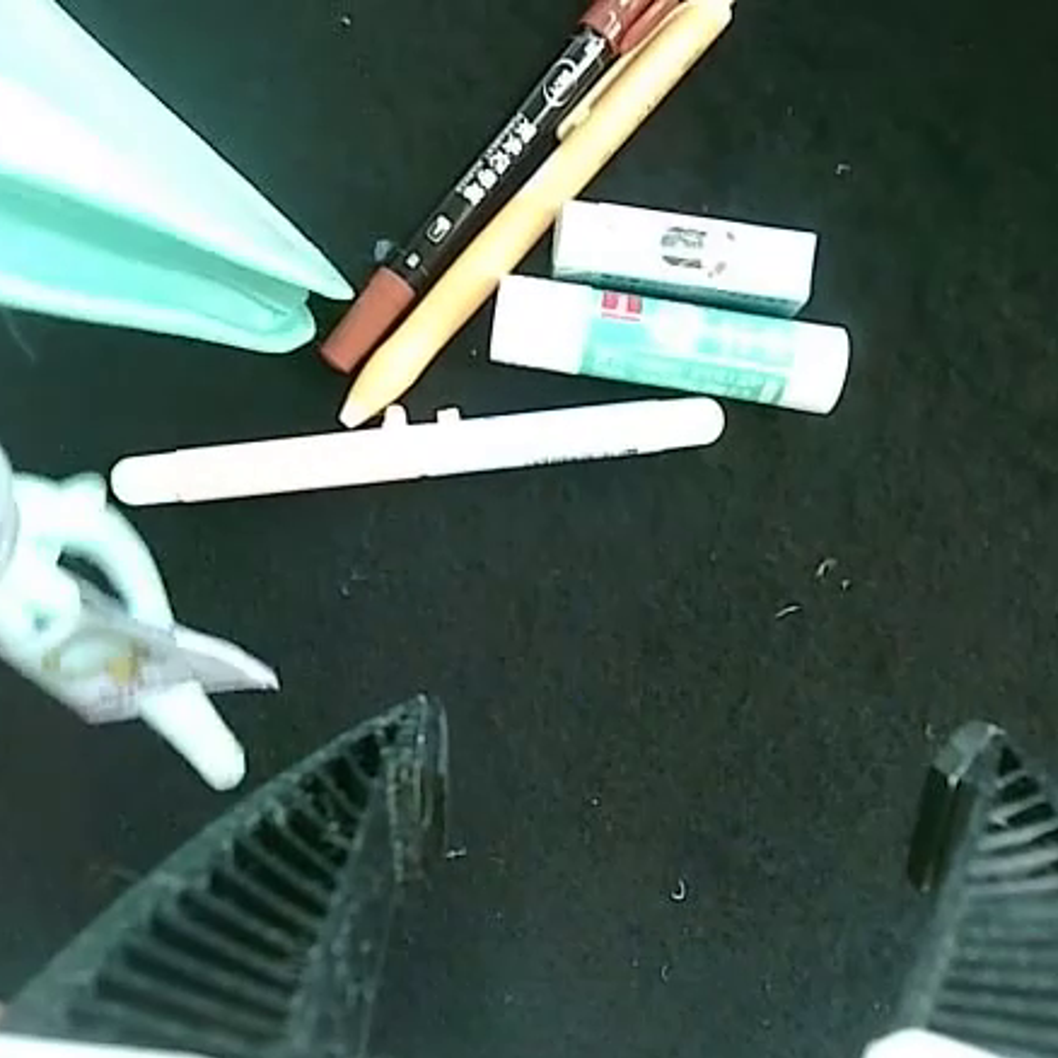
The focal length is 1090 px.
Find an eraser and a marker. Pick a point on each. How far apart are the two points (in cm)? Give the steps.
Eraser: at (684, 254), depth ≈ 27.2 cm
Marker: at (486, 170), depth ≈ 27.6 cm
Gap in the image plane ≈ 5.4 cm
Depth gap = 27.6 - 27.2 = 0.4 cm
Straight-line distance = √(gap in the image plane² + depth gap²) = √(5.4² + 0.4²) = 5.4 cm
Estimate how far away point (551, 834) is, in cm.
26.8
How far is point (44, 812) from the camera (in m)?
0.262
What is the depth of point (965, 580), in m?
0.277
